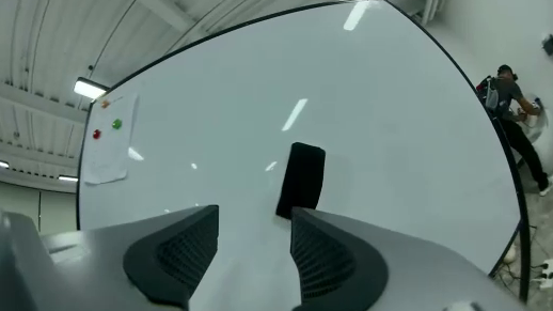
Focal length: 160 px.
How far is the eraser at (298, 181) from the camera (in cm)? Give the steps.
True span ~ 5.3 cm
Endpoints: (284, 178), (322, 187)
Apparent span = sqrt((322 - 284)**2 + (187 - 178)**2) = 39 px
Distance = focal length * true span / apparent span = 160 * 5.3 / 39 = 21.7 cm
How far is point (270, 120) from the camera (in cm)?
27.6
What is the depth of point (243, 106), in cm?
29.7
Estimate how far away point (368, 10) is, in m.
0.347
